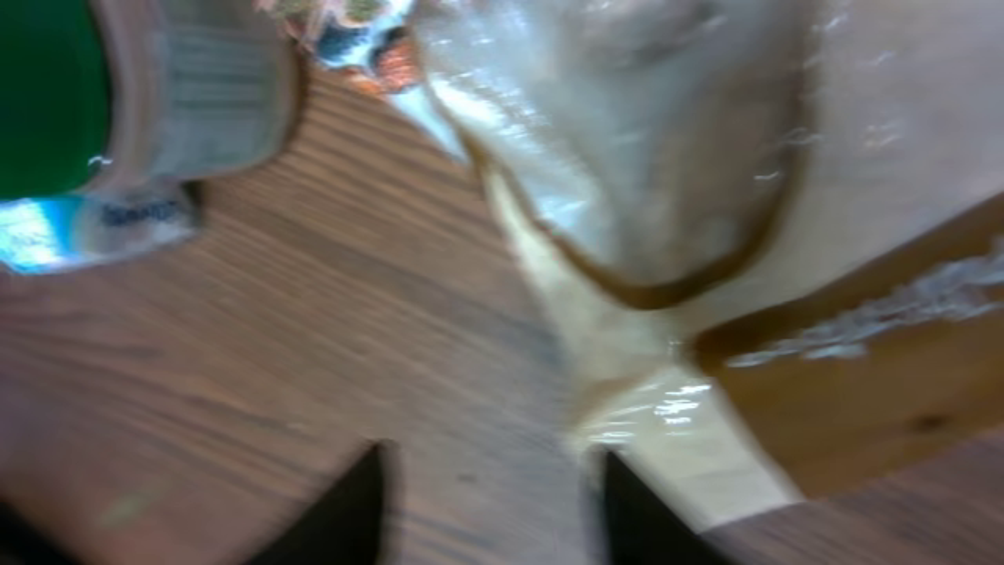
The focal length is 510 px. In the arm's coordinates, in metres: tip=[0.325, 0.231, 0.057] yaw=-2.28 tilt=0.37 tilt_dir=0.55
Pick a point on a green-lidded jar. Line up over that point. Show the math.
Green-lidded jar: at (54, 63)
Going straight down, the gripper lands at: (572, 335)
Error right in the image ≈ -0.105 m
Error up in the image ≈ 0.072 m
Image right, in the arm's axes = (cos(yaw), sin(yaw)) = (cos(-2.28), sin(-2.28)) = (-0.651, -0.759)
Image up, in the arm's axes = (-sin(yaw), cos(yaw)) = (0.759, -0.651)
Move = error right * image right + error up * image up = -0.105 * (-0.651, -0.759) + 0.072 * (0.759, -0.651) = (0.123, 0.033) m
Goal = tip + move = (0.325, 0.231) + (0.123, 0.033) = (0.448, 0.264) m
Length of the move = sqrt(0.123^2 + 0.033^2) = 0.127 m
Lined up before moving (within 0.02 m)? 0.127 >= 0.02, so no
